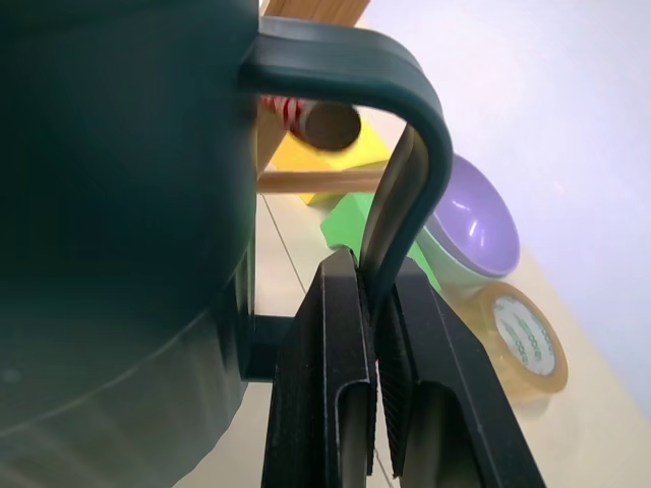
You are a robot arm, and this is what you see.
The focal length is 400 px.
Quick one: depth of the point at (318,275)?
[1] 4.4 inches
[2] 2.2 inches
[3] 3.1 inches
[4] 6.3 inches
[3]
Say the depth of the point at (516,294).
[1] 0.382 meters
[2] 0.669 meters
[1]
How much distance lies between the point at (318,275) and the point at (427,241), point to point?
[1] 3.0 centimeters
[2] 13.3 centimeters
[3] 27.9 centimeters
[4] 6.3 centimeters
[3]
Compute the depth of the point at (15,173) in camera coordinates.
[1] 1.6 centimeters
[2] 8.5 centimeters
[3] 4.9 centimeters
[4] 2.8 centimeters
[3]
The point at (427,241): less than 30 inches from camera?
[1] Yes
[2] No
[1]
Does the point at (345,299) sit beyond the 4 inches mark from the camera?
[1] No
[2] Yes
[1]
